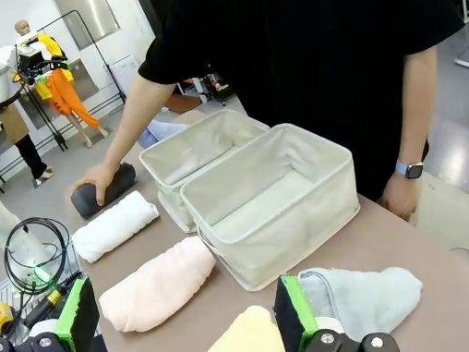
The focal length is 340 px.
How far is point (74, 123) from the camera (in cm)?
397.0
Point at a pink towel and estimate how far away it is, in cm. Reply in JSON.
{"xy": [142, 302], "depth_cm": 57.6}
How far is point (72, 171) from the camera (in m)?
3.500
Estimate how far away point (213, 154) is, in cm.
92.6
